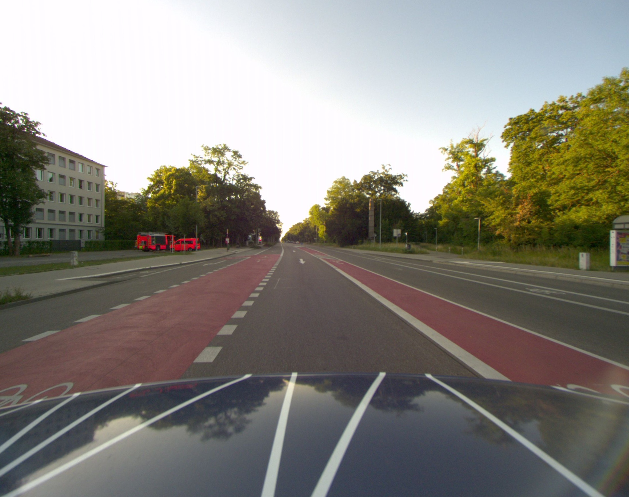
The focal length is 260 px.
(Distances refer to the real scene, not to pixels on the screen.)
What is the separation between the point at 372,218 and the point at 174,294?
192 feet

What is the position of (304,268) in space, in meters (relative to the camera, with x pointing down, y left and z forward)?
(1.19, 0.67, 15.49)

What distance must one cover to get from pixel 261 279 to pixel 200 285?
2537 mm

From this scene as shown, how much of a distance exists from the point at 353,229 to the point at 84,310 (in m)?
58.5

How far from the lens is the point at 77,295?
27.6 feet

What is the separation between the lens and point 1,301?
6.23 meters

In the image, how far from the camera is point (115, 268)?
15210mm

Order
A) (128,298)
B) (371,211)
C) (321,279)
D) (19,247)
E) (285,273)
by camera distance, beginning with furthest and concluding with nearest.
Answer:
(371,211), (19,247), (285,273), (321,279), (128,298)

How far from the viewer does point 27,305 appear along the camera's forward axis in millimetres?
6723

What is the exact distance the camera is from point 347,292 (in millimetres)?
8490

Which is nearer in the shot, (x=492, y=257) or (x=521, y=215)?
(x=492, y=257)

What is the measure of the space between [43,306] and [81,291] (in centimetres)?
197

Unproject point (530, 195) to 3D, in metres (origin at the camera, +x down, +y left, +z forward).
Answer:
(-5.50, -22.02, 28.47)

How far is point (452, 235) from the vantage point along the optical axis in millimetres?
48911

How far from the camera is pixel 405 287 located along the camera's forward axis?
955 cm

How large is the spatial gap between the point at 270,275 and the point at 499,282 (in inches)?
394

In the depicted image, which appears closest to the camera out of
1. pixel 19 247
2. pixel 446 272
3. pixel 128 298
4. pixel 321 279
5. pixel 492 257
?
pixel 128 298

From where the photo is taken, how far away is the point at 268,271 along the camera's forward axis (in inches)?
554

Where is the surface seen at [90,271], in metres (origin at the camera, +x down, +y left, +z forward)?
(1.28, 12.38, 13.44)

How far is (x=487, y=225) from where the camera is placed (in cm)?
3149

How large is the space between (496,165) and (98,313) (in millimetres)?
64882

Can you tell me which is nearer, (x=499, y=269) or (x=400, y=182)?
(x=499, y=269)

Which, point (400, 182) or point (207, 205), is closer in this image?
point (207, 205)
